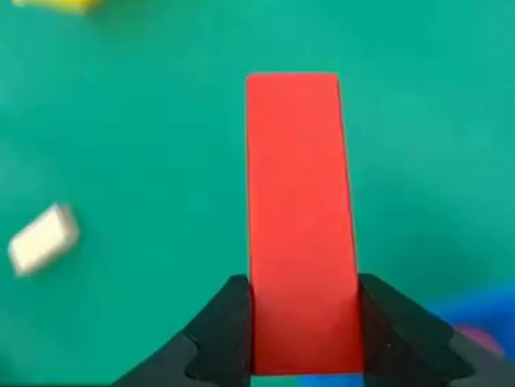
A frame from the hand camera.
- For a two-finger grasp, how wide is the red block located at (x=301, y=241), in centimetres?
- Close to 2.4 cm.
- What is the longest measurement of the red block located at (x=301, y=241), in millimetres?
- I'd put the red block located at (x=301, y=241) at 74 mm.
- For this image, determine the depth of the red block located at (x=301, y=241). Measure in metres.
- The depth is 0.101 m.
